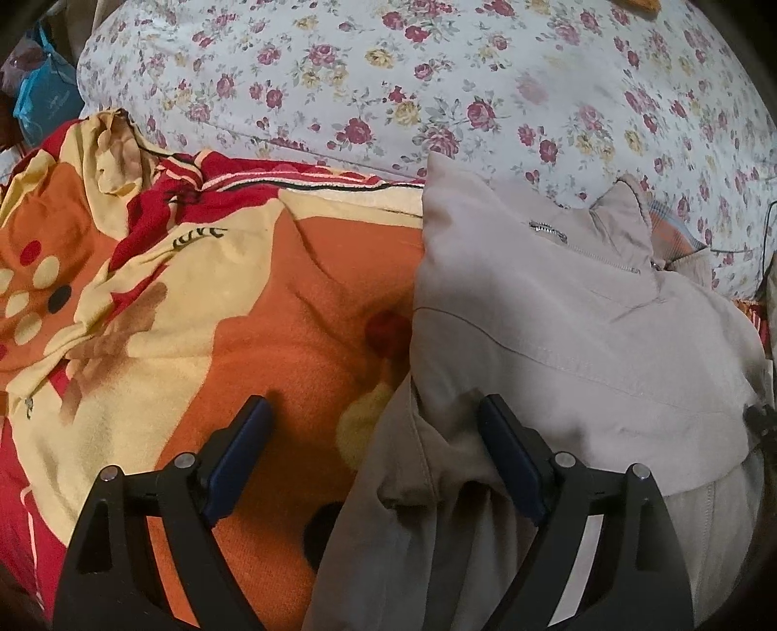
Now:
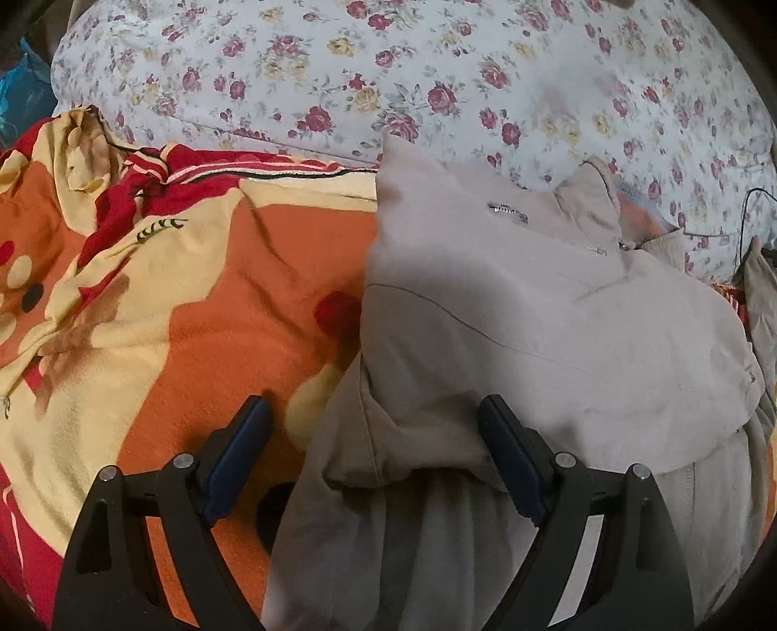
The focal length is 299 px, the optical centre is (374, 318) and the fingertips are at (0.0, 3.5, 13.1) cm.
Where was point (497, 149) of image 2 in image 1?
[535, 166]
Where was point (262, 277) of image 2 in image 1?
[309, 292]
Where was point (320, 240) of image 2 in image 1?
[366, 255]
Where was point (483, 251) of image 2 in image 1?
[526, 270]
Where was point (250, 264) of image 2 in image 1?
[296, 277]
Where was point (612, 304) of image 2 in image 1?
[645, 325]
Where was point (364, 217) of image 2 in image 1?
[409, 233]
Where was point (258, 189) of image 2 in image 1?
[298, 200]
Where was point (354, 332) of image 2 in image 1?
[405, 352]
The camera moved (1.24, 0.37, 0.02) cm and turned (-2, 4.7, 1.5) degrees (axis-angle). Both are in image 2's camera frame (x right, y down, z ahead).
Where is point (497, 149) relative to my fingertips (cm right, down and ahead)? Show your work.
Same point in image 1: (535, 166)
Lens distortion: too large to triangulate
Estimated depth ≈ 21.6 cm
Right of the camera ≈ 10.8 cm
Down from the camera ≈ -14.9 cm
From the fingertips = (right, down, depth) - fingertips = (10.8, -14.9, 21.6) - (0.0, 3.5, 13.1) = (10.8, -18.4, 8.5) cm
Would the fingertips close on that exact spot? no
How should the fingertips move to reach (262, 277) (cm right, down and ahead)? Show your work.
Same point in image 1: (309, 292)
Lens distortion: too large to triangulate
Estimated depth ≈ 14.5 cm
Right of the camera ≈ -5.8 cm
Down from the camera ≈ -2.1 cm
From the fingertips = (right, down, depth) - fingertips = (-5.8, -2.1, 14.5) - (0.0, 3.5, 13.1) = (-5.8, -5.6, 1.4) cm
Would the fingertips close on that exact spot? no
